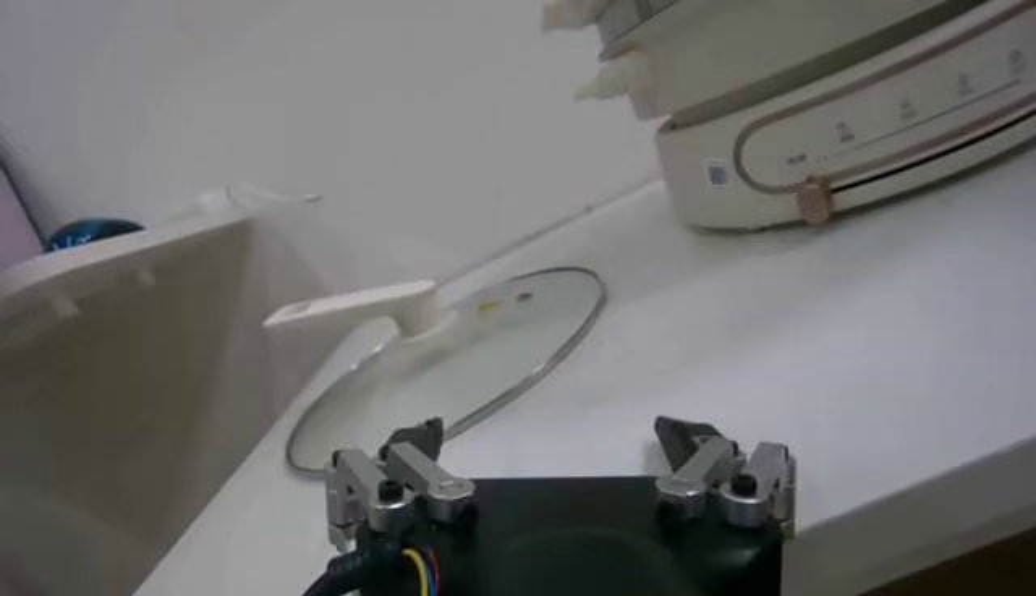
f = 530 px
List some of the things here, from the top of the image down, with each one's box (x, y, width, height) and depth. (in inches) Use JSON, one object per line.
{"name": "white electric cooker", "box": [546, 0, 490, 228], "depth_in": 11.8}
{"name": "white plastic shelf", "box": [0, 201, 248, 149], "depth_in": 17.0}
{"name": "blue round object", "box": [47, 219, 95, 32], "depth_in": 20.8}
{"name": "glass pot lid", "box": [287, 267, 320, 208], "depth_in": 16.5}

